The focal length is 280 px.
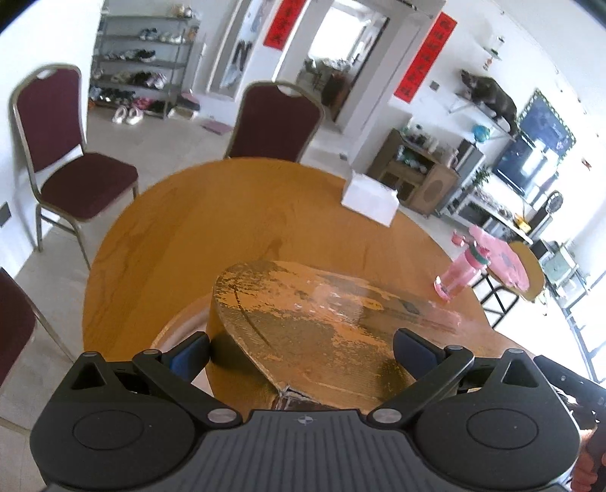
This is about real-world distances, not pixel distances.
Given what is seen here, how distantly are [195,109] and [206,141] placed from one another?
1.963 feet

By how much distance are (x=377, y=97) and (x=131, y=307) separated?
11.010ft

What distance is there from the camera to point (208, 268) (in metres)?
0.451

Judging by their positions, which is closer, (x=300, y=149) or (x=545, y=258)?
(x=300, y=149)

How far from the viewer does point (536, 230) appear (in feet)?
9.395

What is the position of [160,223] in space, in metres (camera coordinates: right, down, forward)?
(-0.271, -0.081, 0.469)

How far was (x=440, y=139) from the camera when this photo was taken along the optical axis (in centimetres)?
243.7

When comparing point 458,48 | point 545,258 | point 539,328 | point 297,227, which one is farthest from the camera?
point 545,258

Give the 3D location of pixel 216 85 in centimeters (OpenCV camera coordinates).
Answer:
(-91.0, -184.0, 231.1)

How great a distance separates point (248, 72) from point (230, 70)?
286 millimetres

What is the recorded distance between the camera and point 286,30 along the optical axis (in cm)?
186.7

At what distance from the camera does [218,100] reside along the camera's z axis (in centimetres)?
236.0

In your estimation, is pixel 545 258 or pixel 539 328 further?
pixel 545 258

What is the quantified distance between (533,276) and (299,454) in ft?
4.946

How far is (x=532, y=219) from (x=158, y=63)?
15.691 ft

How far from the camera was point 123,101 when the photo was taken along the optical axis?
201.4 cm

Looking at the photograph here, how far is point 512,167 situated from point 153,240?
3506 mm

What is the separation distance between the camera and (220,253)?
0.481 m

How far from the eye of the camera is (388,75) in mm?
2619

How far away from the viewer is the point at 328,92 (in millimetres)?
4050

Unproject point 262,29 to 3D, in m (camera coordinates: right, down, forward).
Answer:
(-0.400, -2.147, 1.847)

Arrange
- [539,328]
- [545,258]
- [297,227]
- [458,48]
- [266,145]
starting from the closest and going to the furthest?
1. [297,227]
2. [266,145]
3. [458,48]
4. [539,328]
5. [545,258]

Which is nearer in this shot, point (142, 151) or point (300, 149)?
point (300, 149)
